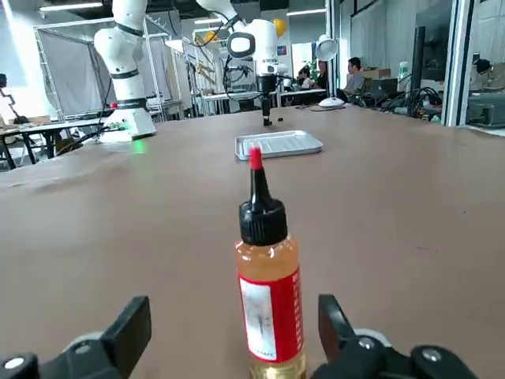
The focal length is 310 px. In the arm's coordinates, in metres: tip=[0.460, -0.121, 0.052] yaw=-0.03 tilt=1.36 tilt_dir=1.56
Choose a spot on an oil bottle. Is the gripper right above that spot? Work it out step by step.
Oil bottle: at (268, 284)
Spot straight below the gripper: (236, 297)
Gap right in the image ≈ 0.017 m
Gap up in the image ≈ -0.010 m, ignoring height (the point only appears above the landing spot because of the viewpoint)
Image right, in the arm's axes = (cos(yaw), sin(yaw)) = (cos(-0.03), sin(-0.03)) = (1.000, -0.030)
Image up, in the arm's axes = (-sin(yaw), cos(yaw)) = (0.030, 1.000)
Move = gap right × image right + gap up × image up = 0.017 × (1.000, -0.030) + (-0.010) × (0.030, 1.000) = (0.017, -0.011) m
Target = tip + move = (0.460, -0.121) + (0.017, -0.011) = (0.477, -0.132) m
Distance to move = √(0.017² + (-0.011)²) = 0.02025 m
Lined up (within 0.02 m)? 0.02025 ≥ 0.02, so no
